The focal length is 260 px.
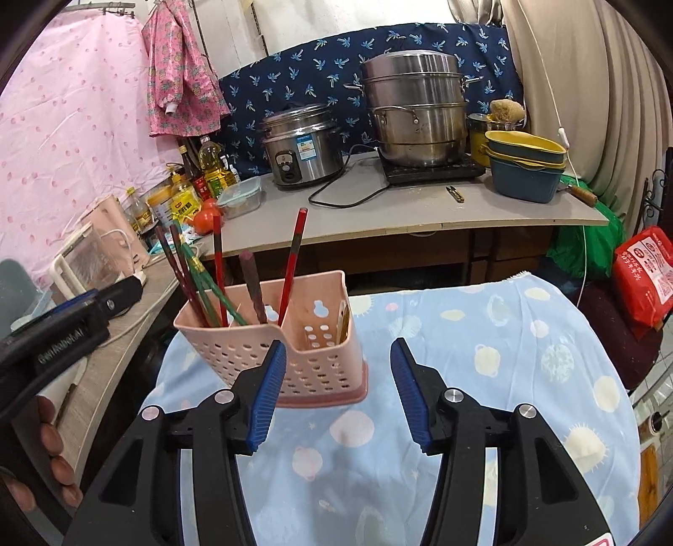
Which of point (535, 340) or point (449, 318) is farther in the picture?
point (449, 318)

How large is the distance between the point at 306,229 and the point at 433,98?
0.45 metres

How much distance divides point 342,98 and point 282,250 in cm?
64.1

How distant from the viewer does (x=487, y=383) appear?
247mm

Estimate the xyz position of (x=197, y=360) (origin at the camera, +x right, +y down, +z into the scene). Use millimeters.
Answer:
(-230, 128, 367)

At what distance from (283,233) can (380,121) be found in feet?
1.28

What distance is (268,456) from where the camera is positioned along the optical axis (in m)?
0.24

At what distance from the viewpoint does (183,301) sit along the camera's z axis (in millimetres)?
613

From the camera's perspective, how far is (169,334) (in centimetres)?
59.7

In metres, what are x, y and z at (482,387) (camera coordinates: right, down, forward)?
(0.163, 0.119, 0.247)

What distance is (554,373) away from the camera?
215mm

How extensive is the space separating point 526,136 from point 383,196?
1.560 ft

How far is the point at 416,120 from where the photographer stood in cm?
51.8

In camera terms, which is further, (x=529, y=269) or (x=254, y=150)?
(x=254, y=150)

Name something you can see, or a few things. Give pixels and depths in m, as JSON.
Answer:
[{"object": "pale wooden utensil", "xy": [345, 319], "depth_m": 0.254}, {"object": "basket", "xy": [252, 348], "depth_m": 0.228}]

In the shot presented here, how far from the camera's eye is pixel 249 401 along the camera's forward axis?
7.5cm

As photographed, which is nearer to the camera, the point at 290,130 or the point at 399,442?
the point at 399,442

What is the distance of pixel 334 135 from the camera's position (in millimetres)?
733
